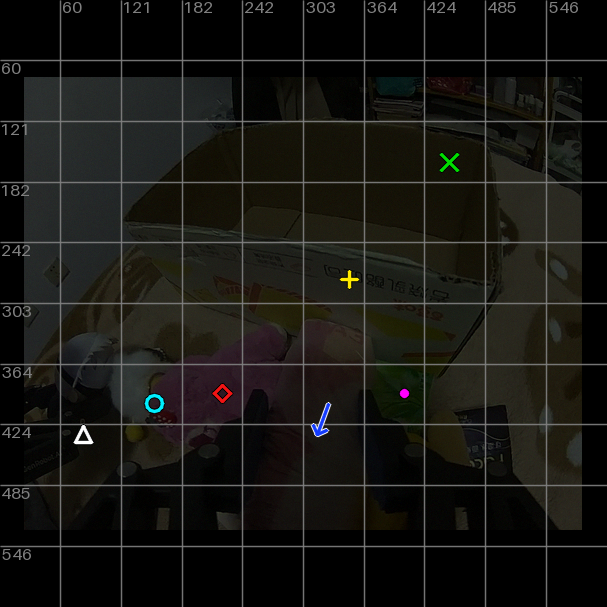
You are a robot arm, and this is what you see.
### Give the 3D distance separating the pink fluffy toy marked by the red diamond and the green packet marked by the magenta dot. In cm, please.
Around 10.9 cm, point to point.

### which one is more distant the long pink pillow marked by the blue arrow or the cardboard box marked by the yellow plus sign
Probably the cardboard box.

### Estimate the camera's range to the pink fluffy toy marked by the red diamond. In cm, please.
The pink fluffy toy marked by the red diamond sits about 16.1 cm away.

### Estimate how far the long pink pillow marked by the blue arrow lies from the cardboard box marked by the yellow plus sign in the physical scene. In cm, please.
I'd say 6.8 cm.

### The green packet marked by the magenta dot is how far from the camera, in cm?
Roughly 15.0 cm from the viewpoint.

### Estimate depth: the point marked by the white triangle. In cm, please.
Close to 19.0 cm.

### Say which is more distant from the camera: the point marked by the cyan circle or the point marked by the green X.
That's the point marked by the green X.

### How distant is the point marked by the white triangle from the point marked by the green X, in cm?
I get 40.4 cm.

